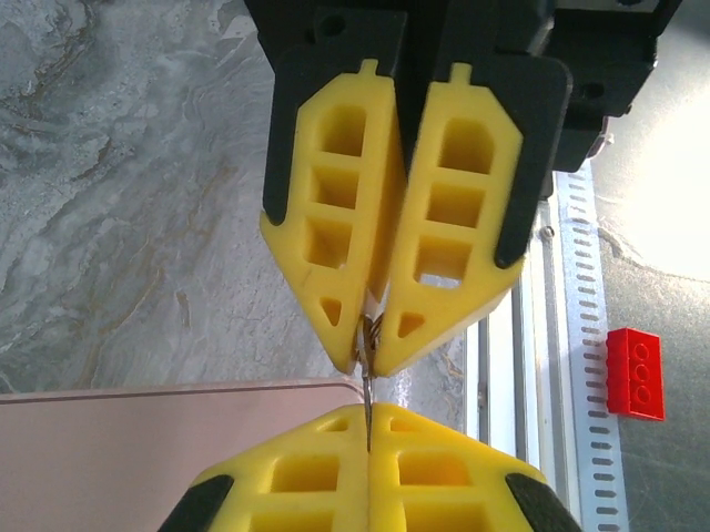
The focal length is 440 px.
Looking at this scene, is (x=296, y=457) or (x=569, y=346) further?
(x=569, y=346)

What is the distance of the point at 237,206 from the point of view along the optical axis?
0.308m

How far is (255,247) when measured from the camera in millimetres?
302

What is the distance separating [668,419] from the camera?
1.131 ft

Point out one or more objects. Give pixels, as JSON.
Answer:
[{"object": "thin dark key", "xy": [367, 384]}]

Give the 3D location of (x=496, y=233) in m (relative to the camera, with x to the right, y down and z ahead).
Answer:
(0.027, -0.007, 0.086)

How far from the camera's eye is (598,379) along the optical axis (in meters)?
0.339

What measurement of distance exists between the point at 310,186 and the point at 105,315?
228 mm

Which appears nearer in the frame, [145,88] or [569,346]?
[145,88]

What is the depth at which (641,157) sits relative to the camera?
429 mm

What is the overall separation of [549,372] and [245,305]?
0.231 metres

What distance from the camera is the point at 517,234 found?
8.5 cm

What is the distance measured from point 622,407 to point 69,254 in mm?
394

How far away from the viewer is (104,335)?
26.1 cm

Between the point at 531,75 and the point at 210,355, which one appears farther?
the point at 210,355

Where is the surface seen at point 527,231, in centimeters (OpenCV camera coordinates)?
(3.2, -0.7, 8.4)

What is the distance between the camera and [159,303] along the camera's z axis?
10.80 inches

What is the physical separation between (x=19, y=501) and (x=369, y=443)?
0.165 metres
